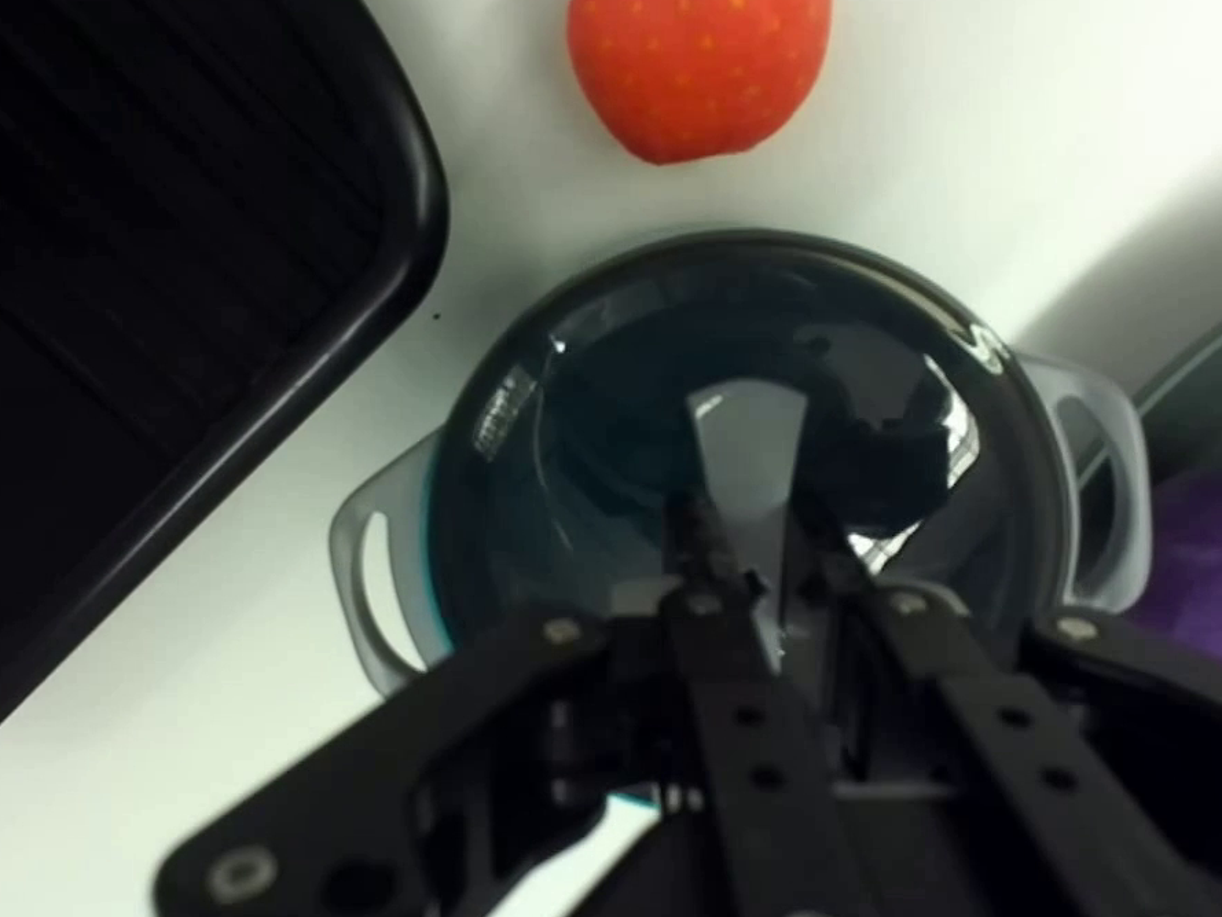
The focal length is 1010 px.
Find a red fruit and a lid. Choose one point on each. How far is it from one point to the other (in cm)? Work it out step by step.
Red fruit: at (700, 8), depth ≈ 18.6 cm
Lid: at (749, 366), depth ≈ 17.7 cm
Difference in the image plane ≈ 6.7 cm
Depth difference = 18.6 − 17.7 = 0.9 cm
Distance = √(difference in the image plane² + depth difference²) = √(6.7² + 0.9²) = 6.8 cm
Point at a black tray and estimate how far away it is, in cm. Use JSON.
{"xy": [127, 102], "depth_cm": 24.5}
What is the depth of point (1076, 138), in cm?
22.9
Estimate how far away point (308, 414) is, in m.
0.245
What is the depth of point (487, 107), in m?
0.238
